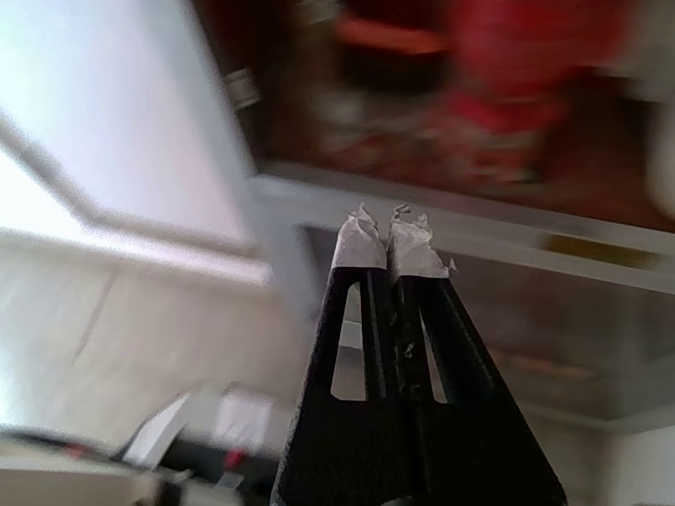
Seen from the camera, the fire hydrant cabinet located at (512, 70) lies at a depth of 34.5 cm.
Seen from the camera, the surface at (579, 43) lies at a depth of 31.4 cm.
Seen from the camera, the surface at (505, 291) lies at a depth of 58.8 cm.
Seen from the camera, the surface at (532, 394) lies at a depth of 98.0 cm.
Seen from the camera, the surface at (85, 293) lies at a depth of 155.1 cm.
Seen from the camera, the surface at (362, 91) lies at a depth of 46.8 cm.
